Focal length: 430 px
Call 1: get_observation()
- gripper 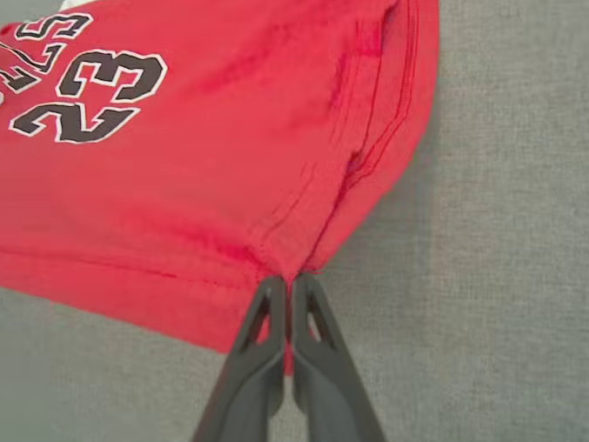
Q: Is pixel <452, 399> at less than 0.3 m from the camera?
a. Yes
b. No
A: a
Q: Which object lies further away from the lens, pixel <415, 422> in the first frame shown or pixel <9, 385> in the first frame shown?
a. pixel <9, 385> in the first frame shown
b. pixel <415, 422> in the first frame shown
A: a
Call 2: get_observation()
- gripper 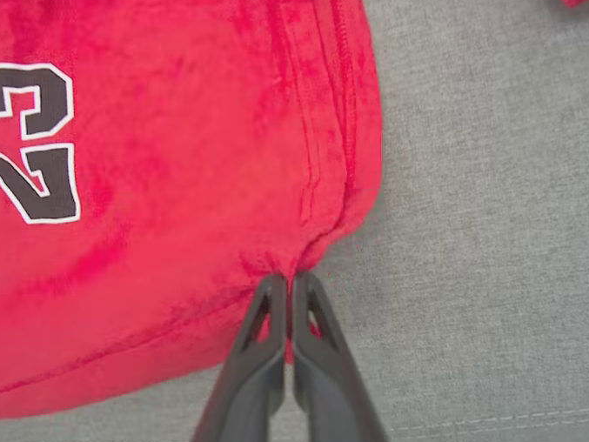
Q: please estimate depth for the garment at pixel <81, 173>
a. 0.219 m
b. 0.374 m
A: a
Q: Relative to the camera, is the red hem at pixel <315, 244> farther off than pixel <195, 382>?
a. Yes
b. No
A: b
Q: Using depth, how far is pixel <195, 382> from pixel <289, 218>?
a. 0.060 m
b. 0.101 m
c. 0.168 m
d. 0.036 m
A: b
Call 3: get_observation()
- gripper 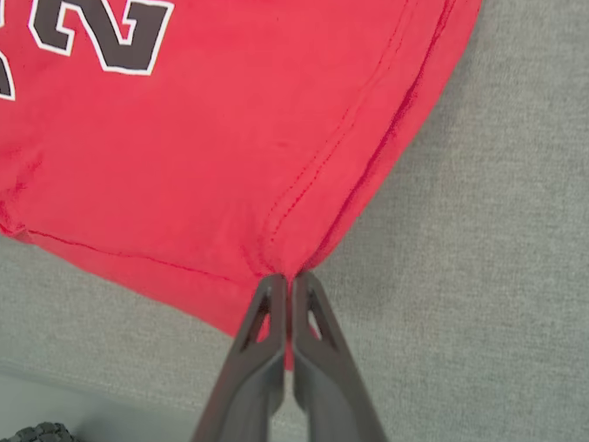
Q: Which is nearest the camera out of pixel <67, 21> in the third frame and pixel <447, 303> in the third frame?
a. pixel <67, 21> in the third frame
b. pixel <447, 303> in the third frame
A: b
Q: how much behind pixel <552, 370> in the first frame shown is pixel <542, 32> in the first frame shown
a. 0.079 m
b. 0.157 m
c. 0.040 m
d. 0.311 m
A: c
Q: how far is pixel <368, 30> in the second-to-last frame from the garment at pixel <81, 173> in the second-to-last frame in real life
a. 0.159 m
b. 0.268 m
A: a
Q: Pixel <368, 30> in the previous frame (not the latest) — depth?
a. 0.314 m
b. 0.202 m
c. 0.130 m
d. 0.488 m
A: b
